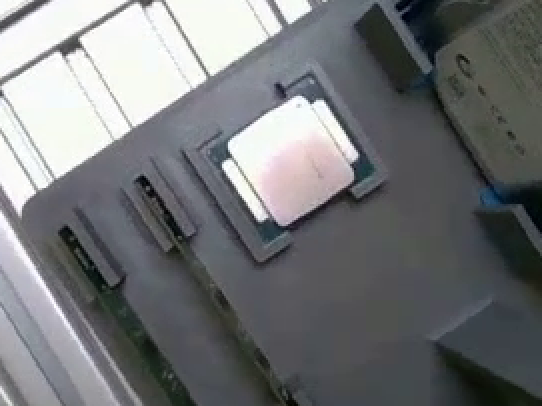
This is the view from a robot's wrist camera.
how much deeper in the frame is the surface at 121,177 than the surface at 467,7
Close to 5.4 cm.
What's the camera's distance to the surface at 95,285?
It's roughly 29.8 cm from the lens.
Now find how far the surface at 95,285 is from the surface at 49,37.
Just about 11.1 cm.
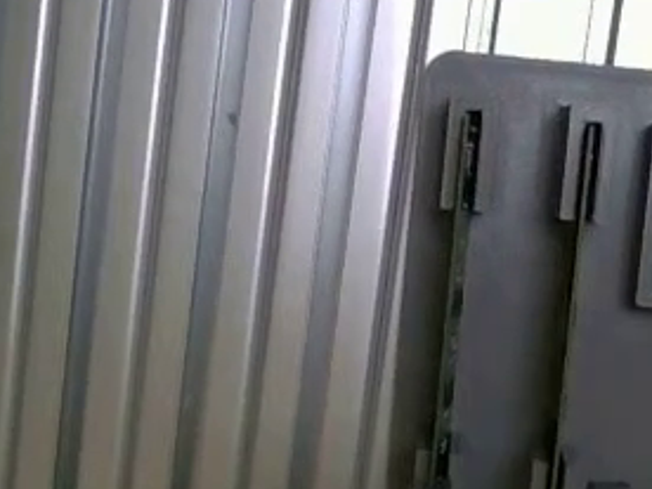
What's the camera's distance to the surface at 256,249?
It's roughly 31.5 cm from the lens.
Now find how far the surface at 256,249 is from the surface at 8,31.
Just about 10.8 cm.
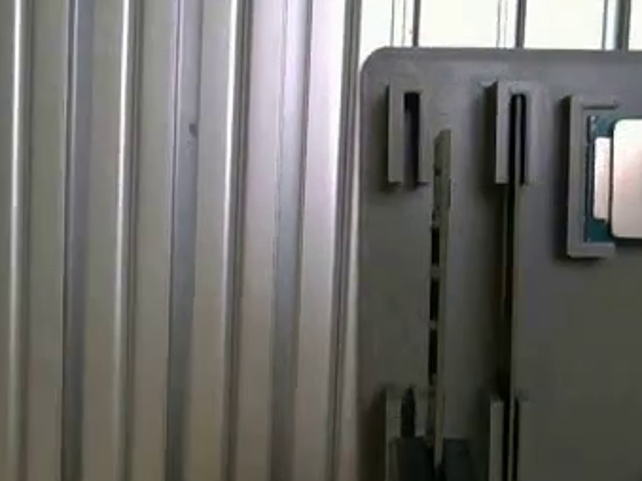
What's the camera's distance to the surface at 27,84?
It's roughly 28.4 cm from the lens.
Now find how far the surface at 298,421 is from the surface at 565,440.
Just about 10.1 cm.
